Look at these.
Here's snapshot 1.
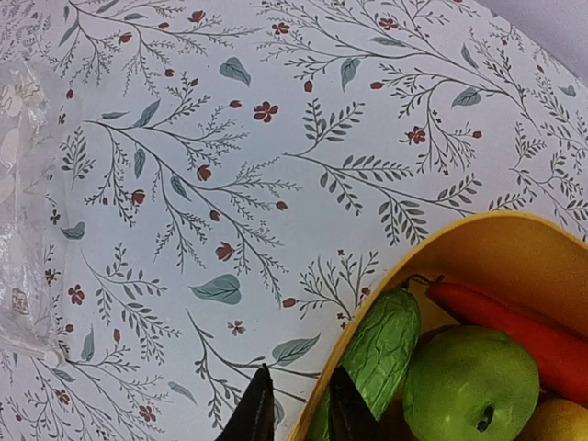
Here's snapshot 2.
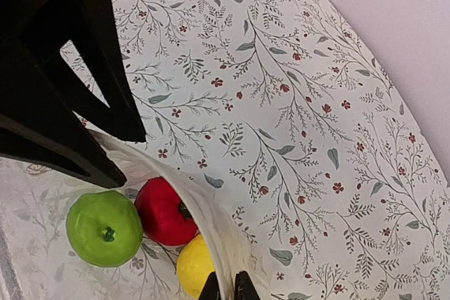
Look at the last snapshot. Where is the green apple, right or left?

Left

